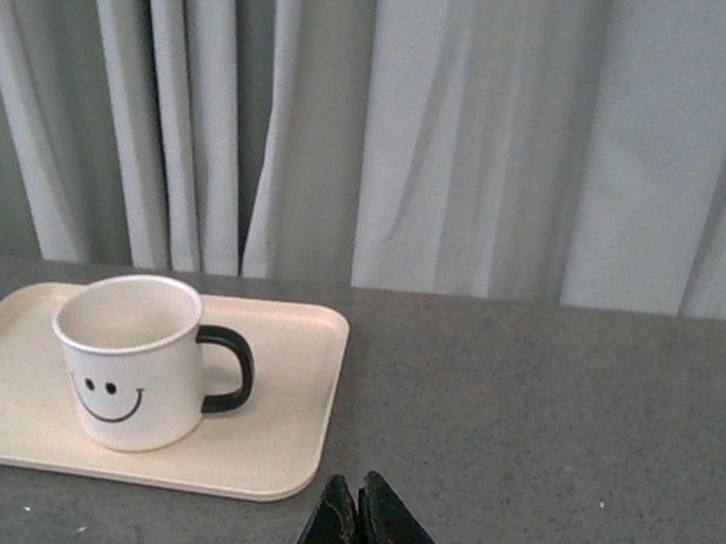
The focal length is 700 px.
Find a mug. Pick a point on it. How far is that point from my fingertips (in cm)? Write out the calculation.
Where the fingertips would meet: pixel (354, 495), depth ≈ 10.0 cm
Mug: pixel (130, 331), depth ≈ 48.5 cm
Forward = object depth − fingertip depth = 48.5 − 10.0 = 38.5 cm
Right of the fingertips ≈ -12.6 cm
Down from the fingertips ≈ -2.8 cm
Distance = √(forward² + right² + down²) = √(38.5² + (-12.6)² + (-2.8)²) = 40.6 cm
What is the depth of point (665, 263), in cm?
58.0
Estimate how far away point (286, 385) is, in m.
0.529
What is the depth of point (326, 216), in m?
0.651
